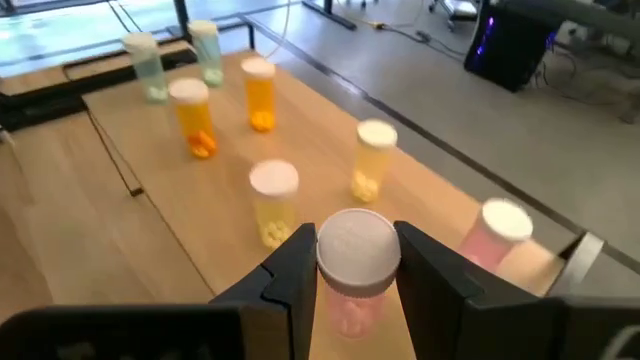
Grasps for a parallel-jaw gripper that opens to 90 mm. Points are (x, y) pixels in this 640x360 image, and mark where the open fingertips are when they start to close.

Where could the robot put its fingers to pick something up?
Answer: [[162, 127], [226, 117]]

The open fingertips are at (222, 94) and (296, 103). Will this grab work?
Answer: Yes

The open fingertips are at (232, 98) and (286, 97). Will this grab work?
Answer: Yes

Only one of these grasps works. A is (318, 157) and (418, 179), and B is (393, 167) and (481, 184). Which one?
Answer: A

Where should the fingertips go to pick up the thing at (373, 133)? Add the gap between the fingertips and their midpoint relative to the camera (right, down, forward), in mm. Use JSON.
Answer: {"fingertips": [[336, 158], [400, 174]], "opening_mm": 47, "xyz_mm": [31, -10, 234]}

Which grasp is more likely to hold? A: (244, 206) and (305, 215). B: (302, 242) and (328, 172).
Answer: A

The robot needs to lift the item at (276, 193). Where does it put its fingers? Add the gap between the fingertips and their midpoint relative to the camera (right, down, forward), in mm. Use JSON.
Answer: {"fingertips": [[234, 211], [313, 208]], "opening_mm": 48, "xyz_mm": [-32, 19, 200]}

